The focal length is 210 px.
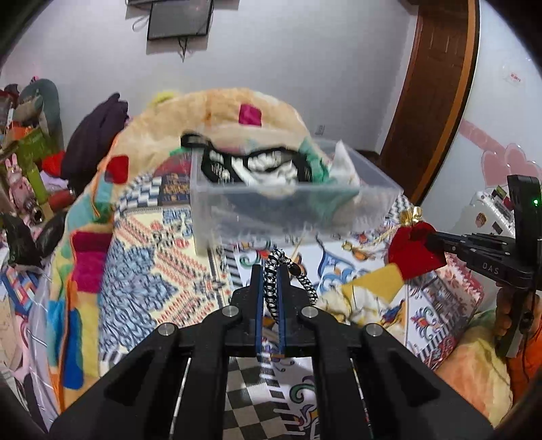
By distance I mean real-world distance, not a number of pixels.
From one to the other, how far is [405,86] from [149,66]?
2.304 m

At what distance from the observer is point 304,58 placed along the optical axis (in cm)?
123.9

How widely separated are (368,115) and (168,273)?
2.249 m

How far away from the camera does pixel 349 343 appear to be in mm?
65

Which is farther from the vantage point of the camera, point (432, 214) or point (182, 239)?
point (432, 214)

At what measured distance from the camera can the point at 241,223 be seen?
193 millimetres

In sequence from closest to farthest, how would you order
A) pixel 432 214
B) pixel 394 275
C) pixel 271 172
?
pixel 394 275 → pixel 271 172 → pixel 432 214

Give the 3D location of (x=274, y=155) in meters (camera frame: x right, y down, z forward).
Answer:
(0.003, -0.078, 0.249)

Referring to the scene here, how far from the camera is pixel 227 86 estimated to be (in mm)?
1244

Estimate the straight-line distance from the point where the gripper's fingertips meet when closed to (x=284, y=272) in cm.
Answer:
1.7

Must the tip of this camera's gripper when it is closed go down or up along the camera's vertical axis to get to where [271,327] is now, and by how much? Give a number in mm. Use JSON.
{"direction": "down", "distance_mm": 54}

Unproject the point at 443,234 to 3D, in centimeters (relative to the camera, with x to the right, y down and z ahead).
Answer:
(20.7, 1.9, 18.7)

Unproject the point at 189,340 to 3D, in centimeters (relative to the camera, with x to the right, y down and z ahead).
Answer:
(-3.1, 4.7, 6.5)

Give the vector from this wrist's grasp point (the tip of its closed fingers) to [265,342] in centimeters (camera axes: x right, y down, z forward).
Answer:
(-0.4, 6.2, 1.2)

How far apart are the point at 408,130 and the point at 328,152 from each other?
199.4 cm

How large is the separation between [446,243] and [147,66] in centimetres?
163.1

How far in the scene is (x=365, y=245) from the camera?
0.255 meters

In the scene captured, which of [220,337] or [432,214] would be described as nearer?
[220,337]

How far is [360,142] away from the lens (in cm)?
201.7

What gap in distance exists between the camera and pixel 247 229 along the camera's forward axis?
20.2 cm

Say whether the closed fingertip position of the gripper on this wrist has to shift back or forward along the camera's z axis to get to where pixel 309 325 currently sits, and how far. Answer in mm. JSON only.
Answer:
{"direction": "back", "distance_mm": 58}

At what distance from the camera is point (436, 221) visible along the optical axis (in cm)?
104.7

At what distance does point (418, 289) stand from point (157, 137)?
2.412ft

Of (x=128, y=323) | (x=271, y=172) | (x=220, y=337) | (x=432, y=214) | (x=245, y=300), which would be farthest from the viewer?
(x=432, y=214)

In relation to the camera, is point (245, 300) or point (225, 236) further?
point (225, 236)

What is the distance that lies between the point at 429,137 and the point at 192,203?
2.129m

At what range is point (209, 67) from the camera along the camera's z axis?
1.099 m
